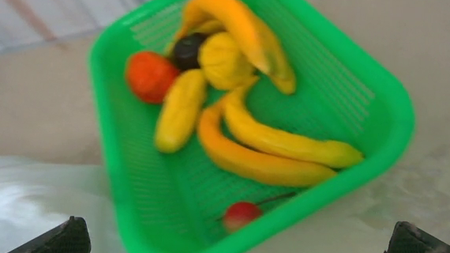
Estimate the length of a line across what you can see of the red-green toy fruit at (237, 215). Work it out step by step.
True span ≈ 3.6 cm
Edge pixels: (223, 224), (255, 204)
Span in pixels = √((255 - 223)² + (224 - 204)²) = 38 px
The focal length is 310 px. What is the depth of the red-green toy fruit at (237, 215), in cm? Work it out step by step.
Depth = focal length · true span / span in pixels = 310 · 3.6 / 38 = 29.4 cm
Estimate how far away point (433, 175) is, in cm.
30.2
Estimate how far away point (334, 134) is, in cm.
35.2
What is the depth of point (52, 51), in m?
0.66
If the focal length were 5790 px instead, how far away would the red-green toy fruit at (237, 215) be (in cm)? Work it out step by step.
Depth = focal length · true span / span in pixels = 5790 · 3.6 / 38 = 548.5 cm
